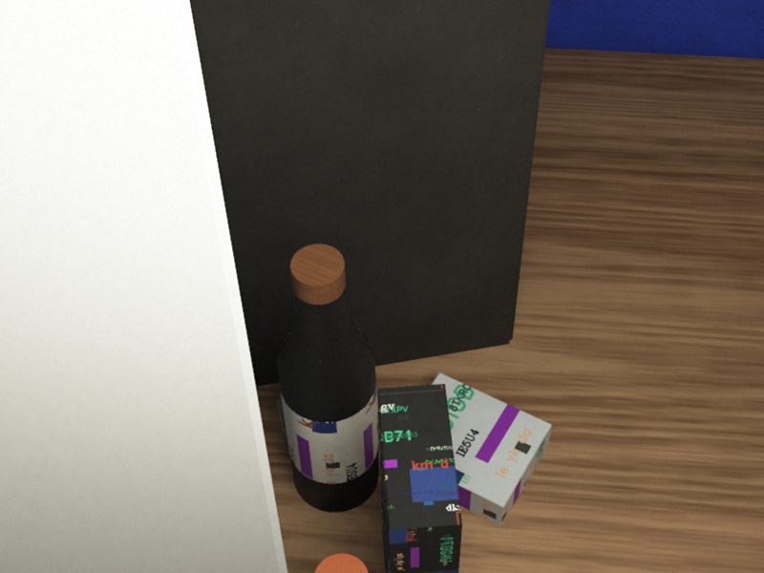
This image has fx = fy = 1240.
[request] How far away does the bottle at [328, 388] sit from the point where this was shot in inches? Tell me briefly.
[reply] I'd say 29 in.
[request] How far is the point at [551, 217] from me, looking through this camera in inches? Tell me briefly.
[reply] It's about 40 in away.
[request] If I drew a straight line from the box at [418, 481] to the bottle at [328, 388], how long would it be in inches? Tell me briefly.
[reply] Best guess: 4 in.
